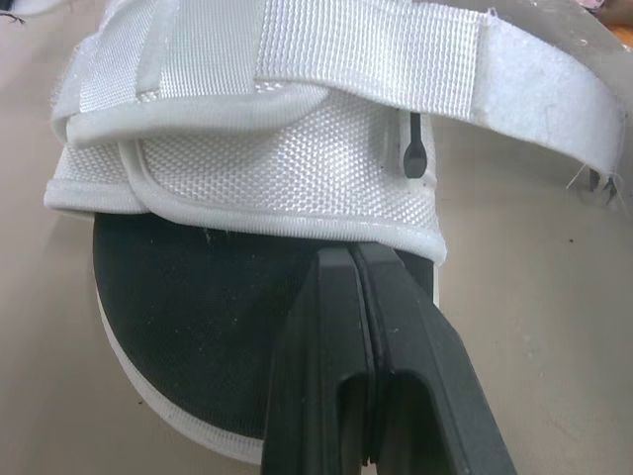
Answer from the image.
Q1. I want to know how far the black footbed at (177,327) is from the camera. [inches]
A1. Roughly 3.9 in.

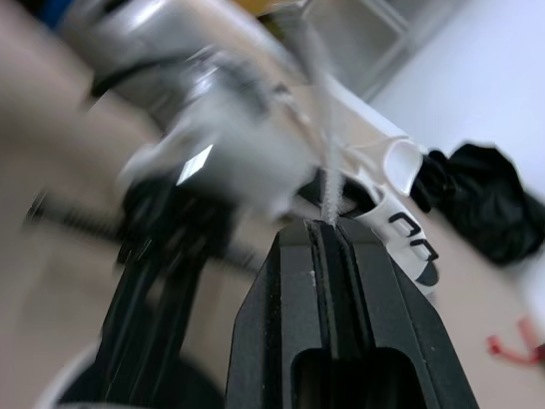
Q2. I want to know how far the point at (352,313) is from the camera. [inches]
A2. Roughly 2.5 in.

